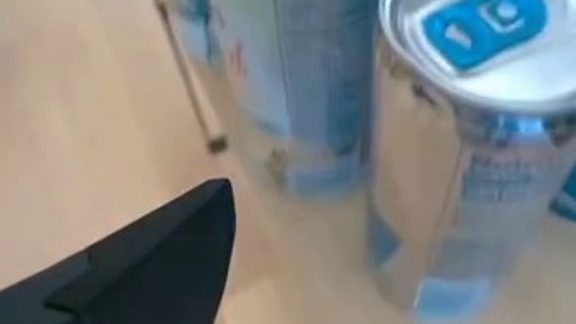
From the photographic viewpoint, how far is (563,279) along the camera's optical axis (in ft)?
1.14

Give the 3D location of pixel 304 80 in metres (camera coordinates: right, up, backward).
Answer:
(0.005, 0.025, -0.166)

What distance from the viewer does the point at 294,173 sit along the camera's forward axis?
0.22 m

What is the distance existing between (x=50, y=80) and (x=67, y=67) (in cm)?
1.7

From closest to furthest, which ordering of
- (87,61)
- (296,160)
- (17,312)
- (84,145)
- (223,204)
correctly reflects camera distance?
1. (17,312)
2. (223,204)
3. (296,160)
4. (84,145)
5. (87,61)

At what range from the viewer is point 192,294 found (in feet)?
0.29

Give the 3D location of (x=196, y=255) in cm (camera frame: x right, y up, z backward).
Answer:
(-1.4, -1.4, -9.0)

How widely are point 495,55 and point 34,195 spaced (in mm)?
377

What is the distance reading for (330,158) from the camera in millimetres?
210

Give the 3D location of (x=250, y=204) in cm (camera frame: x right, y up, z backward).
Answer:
(-2.4, -2.8, -39.4)

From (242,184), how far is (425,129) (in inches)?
11.71

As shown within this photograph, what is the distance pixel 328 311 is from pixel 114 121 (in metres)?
0.22

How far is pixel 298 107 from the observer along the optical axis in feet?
0.59

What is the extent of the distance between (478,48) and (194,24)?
177mm

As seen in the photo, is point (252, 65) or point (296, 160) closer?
point (252, 65)

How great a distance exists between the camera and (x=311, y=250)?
0.37 meters

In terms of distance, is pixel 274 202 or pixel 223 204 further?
pixel 274 202

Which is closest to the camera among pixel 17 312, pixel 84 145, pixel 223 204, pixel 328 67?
pixel 17 312

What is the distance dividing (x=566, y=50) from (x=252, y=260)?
29.6 centimetres

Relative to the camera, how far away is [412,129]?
4.54 inches

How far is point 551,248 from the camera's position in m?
0.36

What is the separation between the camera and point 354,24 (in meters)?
0.15

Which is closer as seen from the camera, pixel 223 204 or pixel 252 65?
pixel 223 204
